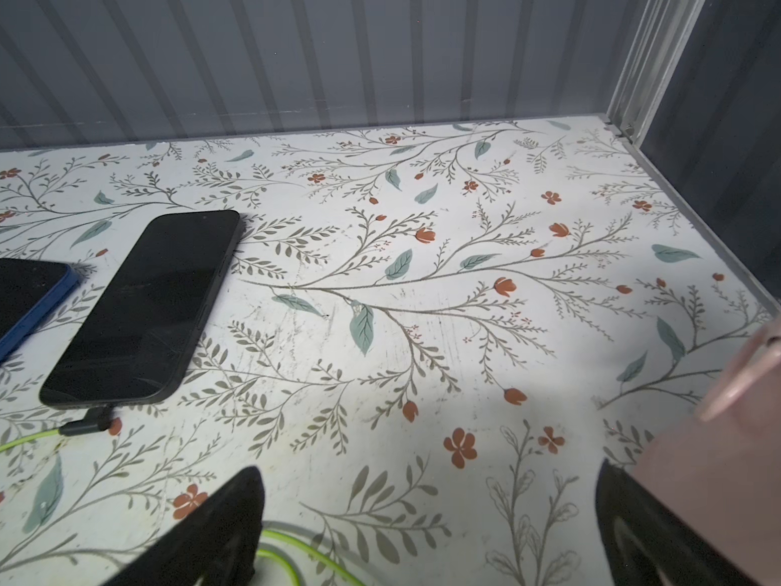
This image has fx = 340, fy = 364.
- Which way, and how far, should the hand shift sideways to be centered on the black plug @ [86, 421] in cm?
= 17.9 to the left
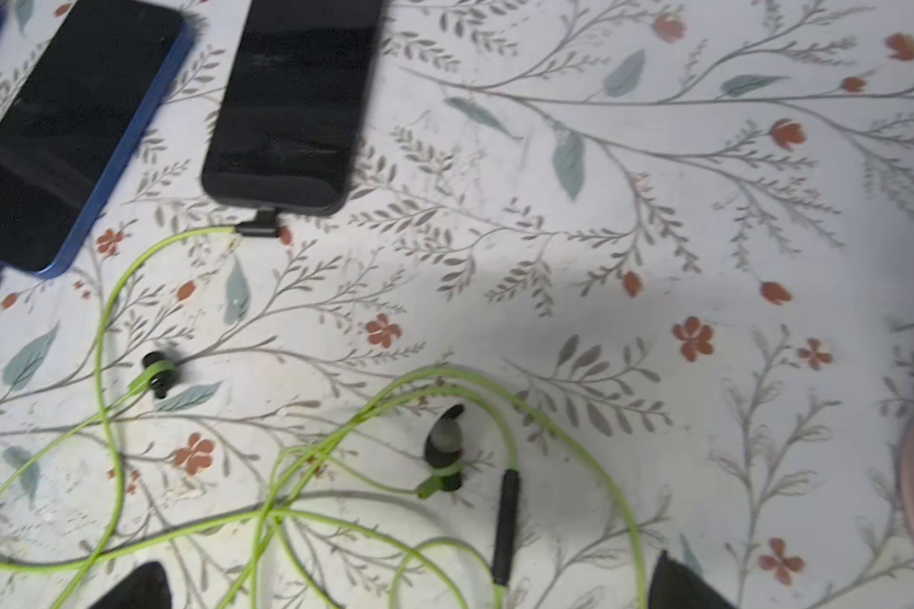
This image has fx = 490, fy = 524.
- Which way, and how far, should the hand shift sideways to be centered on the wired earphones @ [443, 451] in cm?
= 0.9 to the right
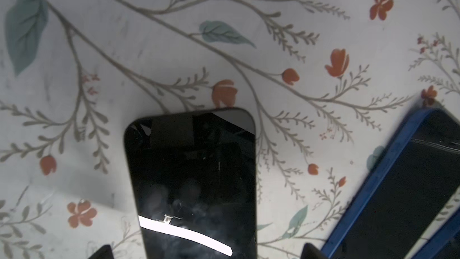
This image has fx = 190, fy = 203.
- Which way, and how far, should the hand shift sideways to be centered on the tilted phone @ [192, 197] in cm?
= 0.8 to the left
